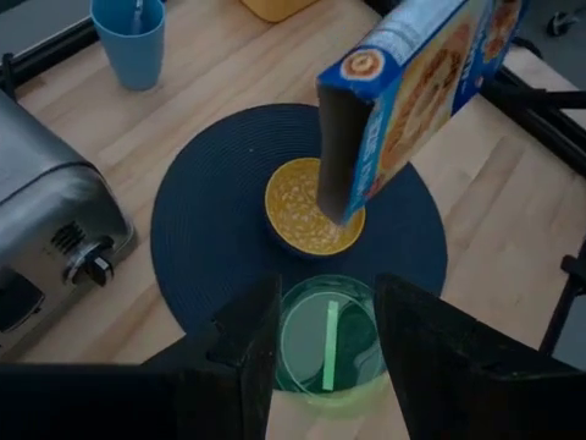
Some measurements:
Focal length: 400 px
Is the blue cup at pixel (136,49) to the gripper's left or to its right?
To line up with the blue cup at pixel (136,49), the gripper must shift left.
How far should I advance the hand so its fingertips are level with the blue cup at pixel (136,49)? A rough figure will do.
The along-axis distance from the fingertips to the blue cup at pixel (136,49) works out to 389 millimetres.
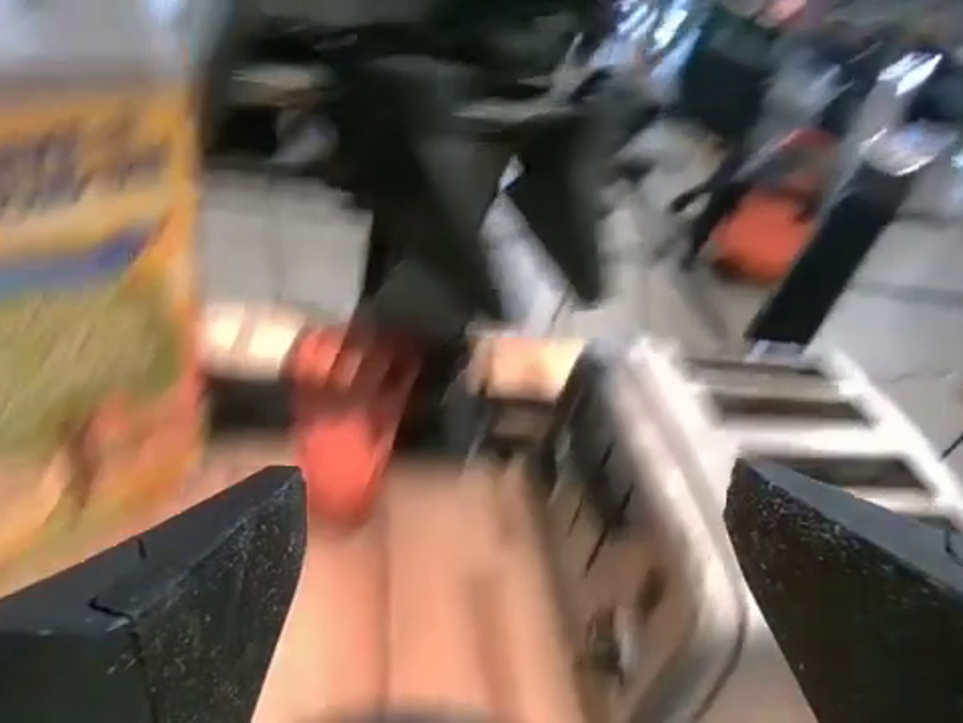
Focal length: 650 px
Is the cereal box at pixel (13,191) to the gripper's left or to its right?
To line up with the cereal box at pixel (13,191), the gripper must shift left.
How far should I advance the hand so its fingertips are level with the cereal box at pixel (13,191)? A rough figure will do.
The along-axis distance from the fingertips to the cereal box at pixel (13,191) works out to 231 millimetres.
